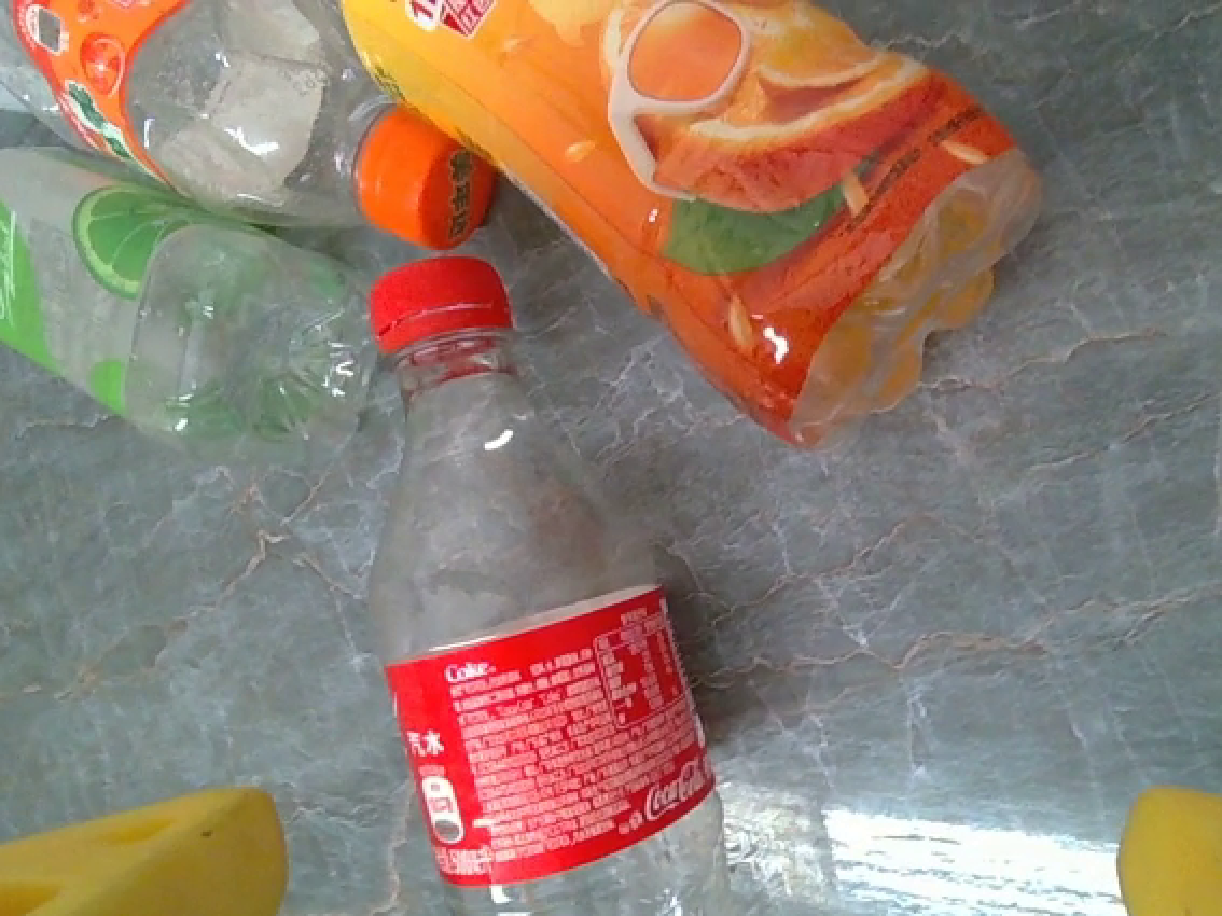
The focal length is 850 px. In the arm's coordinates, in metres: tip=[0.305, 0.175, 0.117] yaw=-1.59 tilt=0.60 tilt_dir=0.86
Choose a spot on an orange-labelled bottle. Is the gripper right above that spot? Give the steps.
Orange-labelled bottle: at (712, 175)
Where the gripper would land: (916, 637)
Error right in the image ≈ -0.018 m
Error up in the image ≈ 0.083 m
Image right, in the arm's axes = (cos(yaw), sin(yaw)) = (cos(-1.59), sin(-1.59)) = (-0.019, -1.000)
Image up, in the arm's axes = (-sin(yaw), cos(yaw)) = (1.000, -0.019)
Move = error right * image right + error up * image up = -0.018 * (-0.019, -1.000) + 0.083 * (1.000, -0.019) = (0.083, 0.016) m
Goal = tip + move = (0.305, 0.175) + (0.083, 0.016) = (0.388, 0.191) m
Length of the move = sqrt(0.083^2 + 0.016^2) = 0.085 m
Lined up (within 0.02 m)? 0.085 >= 0.02, so no
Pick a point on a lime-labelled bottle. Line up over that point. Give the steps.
Lime-labelled bottle: at (151, 313)
Where the gripper would land: (916, 637)
Error right in the image ≈ -0.163 m
Error up in the image ≈ 0.072 m
Image right, in the arm's axes = (cos(yaw), sin(yaw)) = (cos(-1.59), sin(-1.59)) = (-0.019, -1.000)
Image up, in the arm's axes = (-sin(yaw), cos(yaw)) = (1.000, -0.019)
Move = error right * image right + error up * image up = -0.163 * (-0.019, -1.000) + 0.072 * (1.000, -0.019) = (0.075, 0.162) m
Goal = tip + move = (0.305, 0.175) + (0.075, 0.162) = (0.380, 0.337) m
Length of the move = sqrt(0.075^2 + 0.162^2) = 0.179 m
Lined up before the move (within 0.02 m)? 0.179 >= 0.02, so no
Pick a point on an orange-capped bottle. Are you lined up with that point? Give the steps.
Orange-capped bottle: at (216, 106)
Where the gripper would land: (916, 637)
Error right in the image ≈ -0.150 m
Error up in the image ≈ 0.120 m
Image right, in the arm's axes = (cos(yaw), sin(yaw)) = (cos(-1.59), sin(-1.59)) = (-0.019, -1.000)
Image up, in the arm's axes = (-sin(yaw), cos(yaw)) = (1.000, -0.019)
Move = error right * image right + error up * image up = -0.150 * (-0.019, -1.000) + 0.120 * (1.000, -0.019) = (0.123, 0.148) m
Goal = tip + move = (0.305, 0.175) + (0.123, 0.148) = (0.428, 0.323) m
Length of the move = sqrt(0.123^2 + 0.148^2) = 0.192 m
Lined up (within 0.02 m)? 0.192 >= 0.02, so no
